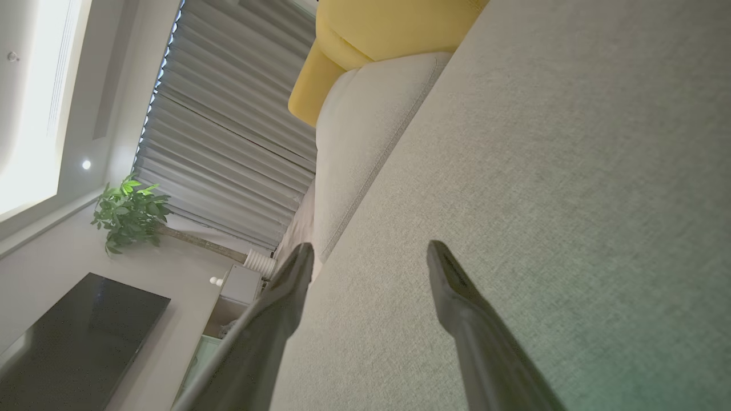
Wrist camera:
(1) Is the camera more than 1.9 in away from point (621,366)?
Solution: Yes.
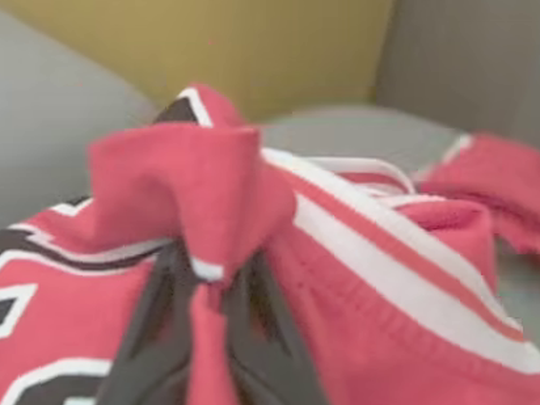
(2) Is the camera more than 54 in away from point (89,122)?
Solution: No.
